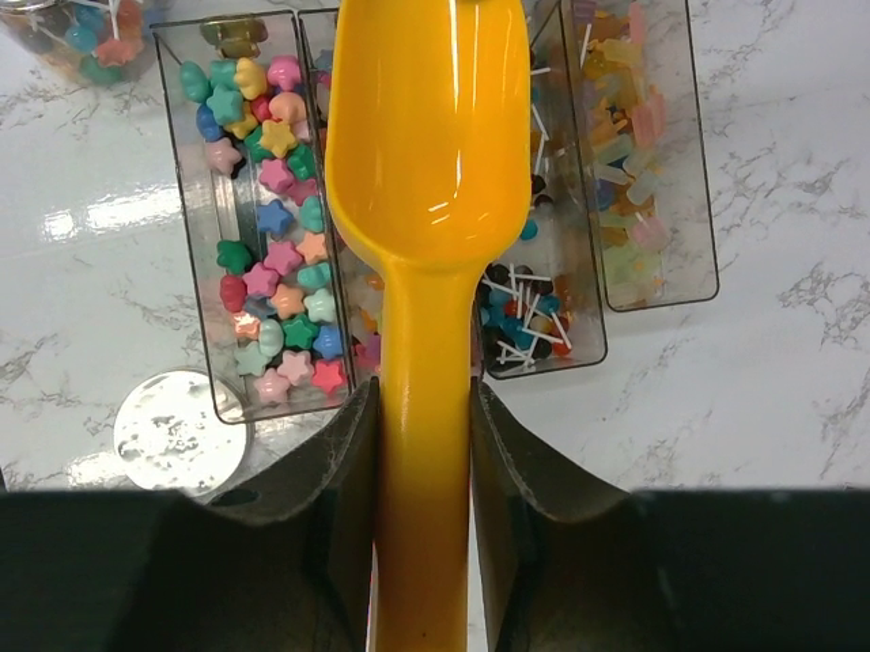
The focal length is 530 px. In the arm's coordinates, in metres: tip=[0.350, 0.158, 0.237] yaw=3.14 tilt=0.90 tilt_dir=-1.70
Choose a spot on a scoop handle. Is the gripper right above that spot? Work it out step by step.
Scoop handle: at (422, 537)
Where the gripper would land: (426, 401)
Gap right in the picture ≈ -0.005 m
Gap up in the picture ≈ -0.030 m
Picture right, in the arm's axes = (cos(yaw), sin(yaw)) = (cos(3.14), sin(3.14)) = (-1.000, 0.002)
Picture up, in the arm's axes = (-sin(yaw), cos(yaw)) = (-0.002, -1.000)
Move = gap right × picture right + gap up × picture up = -0.005 × (-1.000, 0.002) + (-0.030) × (-0.002, -1.000) = (0.005, 0.030) m
Target = tip + move = (0.350, 0.158) + (0.005, 0.030) = (0.355, 0.188) m
Length of the move = √(0.005² + 0.030²) = 0.030 m
Lined up (within 0.02 m)? 0.030 ≥ 0.02, so no
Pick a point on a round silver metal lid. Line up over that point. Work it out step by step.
Round silver metal lid: at (173, 444)
Where the gripper would land: (426, 401)
Gap right in the picture ≈ -0.137 m
Gap up in the picture ≈ -0.051 m
Picture right, in the arm's axes = (cos(yaw), sin(yaw)) = (cos(3.14), sin(3.14)) = (-1.000, 0.002)
Picture up, in the arm's axes = (-sin(yaw), cos(yaw)) = (-0.002, -1.000)
Move = gap right × picture right + gap up × picture up = -0.137 × (-1.000, 0.002) + (-0.051) × (-0.002, -1.000) = (0.137, 0.051) m
Target = tip + move = (0.350, 0.158) + (0.137, 0.051) = (0.487, 0.209) m
Length of the move = √(0.137² + 0.051²) = 0.146 m
Already lined up (within 0.02 m)? 0.146 ≥ 0.02, so no
